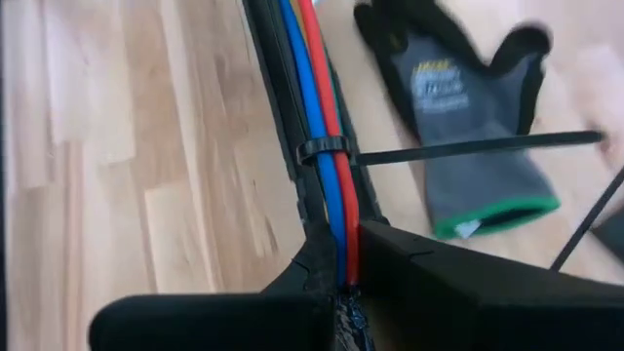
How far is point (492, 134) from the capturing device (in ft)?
0.737

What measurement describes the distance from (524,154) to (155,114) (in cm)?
30.4

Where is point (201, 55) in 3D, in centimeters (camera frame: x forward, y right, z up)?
(30.0, -10.7, 11.6)

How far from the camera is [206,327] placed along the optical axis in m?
0.036

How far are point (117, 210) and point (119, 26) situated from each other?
0.635ft

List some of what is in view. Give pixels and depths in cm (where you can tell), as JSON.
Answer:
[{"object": "glove", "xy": [469, 107], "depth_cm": 23.6}, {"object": "zip tie", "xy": [322, 148]}]

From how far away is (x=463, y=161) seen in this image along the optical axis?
22.3 centimetres

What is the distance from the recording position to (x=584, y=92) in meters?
0.238

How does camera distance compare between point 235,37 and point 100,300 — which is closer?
point 100,300

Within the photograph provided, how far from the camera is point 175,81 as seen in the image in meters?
0.298

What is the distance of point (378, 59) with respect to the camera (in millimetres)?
264

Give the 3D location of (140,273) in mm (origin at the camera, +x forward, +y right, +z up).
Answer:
(259, -142, -80)

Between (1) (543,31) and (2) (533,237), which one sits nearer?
(2) (533,237)

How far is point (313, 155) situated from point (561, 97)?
0.790 ft

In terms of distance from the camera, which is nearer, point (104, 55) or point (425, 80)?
point (425, 80)

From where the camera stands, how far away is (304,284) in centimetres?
6.3

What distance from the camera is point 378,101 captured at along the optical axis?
0.262m

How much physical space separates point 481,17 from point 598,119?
4.74 inches
